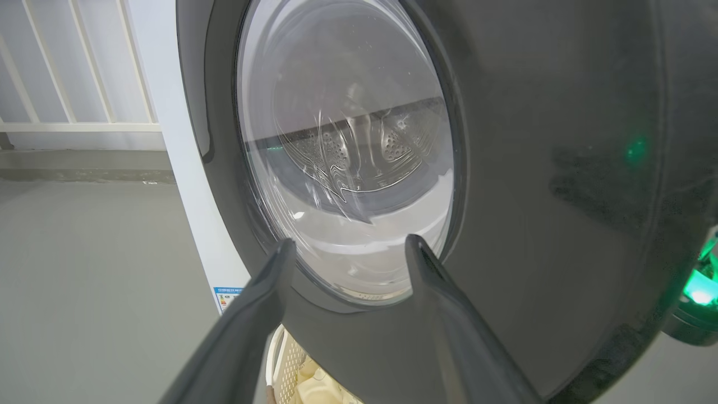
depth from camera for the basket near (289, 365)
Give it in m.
0.451 meters

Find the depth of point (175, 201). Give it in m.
1.074 meters

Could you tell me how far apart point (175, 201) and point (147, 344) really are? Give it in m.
0.659 meters

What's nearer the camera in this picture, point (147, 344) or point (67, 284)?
point (147, 344)

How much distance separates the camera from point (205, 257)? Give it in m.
0.497 meters

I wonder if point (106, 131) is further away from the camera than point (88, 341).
yes

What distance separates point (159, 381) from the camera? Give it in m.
0.490 meters

